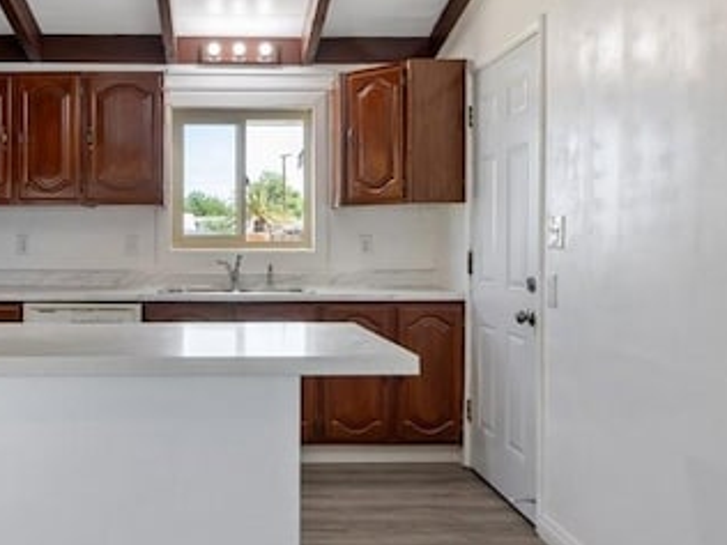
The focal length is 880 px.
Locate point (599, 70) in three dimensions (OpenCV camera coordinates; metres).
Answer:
(0.77, -0.67, 3.08)

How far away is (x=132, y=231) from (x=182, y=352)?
339 cm

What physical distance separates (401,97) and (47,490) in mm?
3179

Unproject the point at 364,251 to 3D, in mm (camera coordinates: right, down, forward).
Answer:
(-5, -121, 5237)

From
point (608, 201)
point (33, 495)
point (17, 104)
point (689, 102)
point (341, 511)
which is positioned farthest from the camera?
point (17, 104)

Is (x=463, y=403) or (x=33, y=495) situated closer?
(x=33, y=495)

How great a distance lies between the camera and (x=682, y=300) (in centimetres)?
258

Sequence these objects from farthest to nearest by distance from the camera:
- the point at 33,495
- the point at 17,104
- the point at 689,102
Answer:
the point at 17,104, the point at 689,102, the point at 33,495

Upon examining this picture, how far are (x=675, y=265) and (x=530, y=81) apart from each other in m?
1.40

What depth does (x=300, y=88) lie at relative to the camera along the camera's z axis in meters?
5.08

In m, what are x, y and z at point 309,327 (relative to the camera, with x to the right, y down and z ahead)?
(-0.15, 0.15, 2.41)

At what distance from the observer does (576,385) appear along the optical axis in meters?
3.29

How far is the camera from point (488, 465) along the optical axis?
4353mm

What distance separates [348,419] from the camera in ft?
15.0

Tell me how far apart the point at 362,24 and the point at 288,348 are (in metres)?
3.34

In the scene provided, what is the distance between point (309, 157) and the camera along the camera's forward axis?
205 inches

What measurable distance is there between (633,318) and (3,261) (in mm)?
3528

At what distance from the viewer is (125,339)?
203cm

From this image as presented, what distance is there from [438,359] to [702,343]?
224cm

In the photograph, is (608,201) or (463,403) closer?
(608,201)

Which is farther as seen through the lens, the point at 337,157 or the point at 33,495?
the point at 337,157

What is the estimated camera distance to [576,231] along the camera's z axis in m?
3.27

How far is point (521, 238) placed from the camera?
12.9 ft
